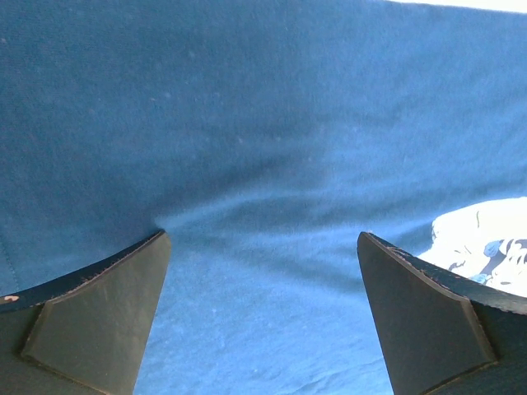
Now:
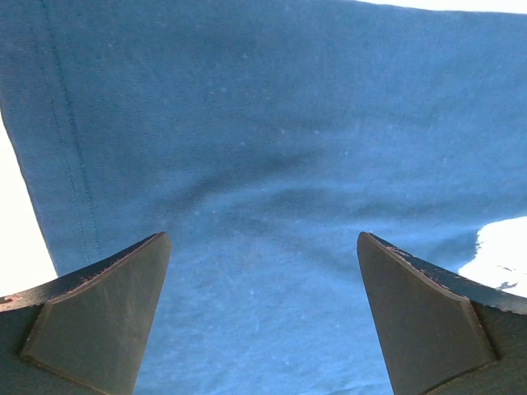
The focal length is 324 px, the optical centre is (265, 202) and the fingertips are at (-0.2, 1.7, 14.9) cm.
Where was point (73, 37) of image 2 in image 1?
out of view
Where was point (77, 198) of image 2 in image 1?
out of view
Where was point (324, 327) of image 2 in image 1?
[291, 331]
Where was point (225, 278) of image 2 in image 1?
[183, 301]
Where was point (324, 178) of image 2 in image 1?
[286, 187]
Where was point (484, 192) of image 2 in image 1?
[440, 187]
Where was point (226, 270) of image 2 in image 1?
[184, 293]
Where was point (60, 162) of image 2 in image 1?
out of view
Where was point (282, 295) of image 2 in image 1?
[246, 307]
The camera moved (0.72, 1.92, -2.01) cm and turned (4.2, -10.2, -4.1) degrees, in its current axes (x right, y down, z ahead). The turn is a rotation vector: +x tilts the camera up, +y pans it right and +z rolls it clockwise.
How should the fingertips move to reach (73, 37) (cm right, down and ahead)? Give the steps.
Match in image 1: out of view, so can't triangulate
Depth by eye: about 13.2 cm
Right of the camera = (x - centre x) * depth / focal length = (73 - 265) * 13.2 / 324 = -7.8 cm
Down from the camera = (y - centre y) * depth / focal length = (37 - 202) * 13.2 / 324 = -6.7 cm
From the fingertips = (right, down, depth) - fingertips = (-7.8, -6.7, 13.2) - (-0.2, 1.7, 14.9) = (-7.6, -8.4, -1.7) cm
If I closed now, would that point be between the fingertips? no
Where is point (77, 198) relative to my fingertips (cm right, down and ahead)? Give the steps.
Match in image 1: out of view, so can't triangulate
Depth by eye: about 16.3 cm
Right of the camera = (x - centre x) * depth / focal length = (77 - 265) * 16.3 / 324 = -9.5 cm
Down from the camera = (y - centre y) * depth / focal length = (198 - 202) * 16.3 / 324 = -0.2 cm
From the fingertips = (right, down, depth) - fingertips = (-9.5, -0.2, 16.3) - (-0.2, 1.7, 14.9) = (-9.3, -1.9, 1.4) cm
If I closed now, would that point be between the fingertips? no
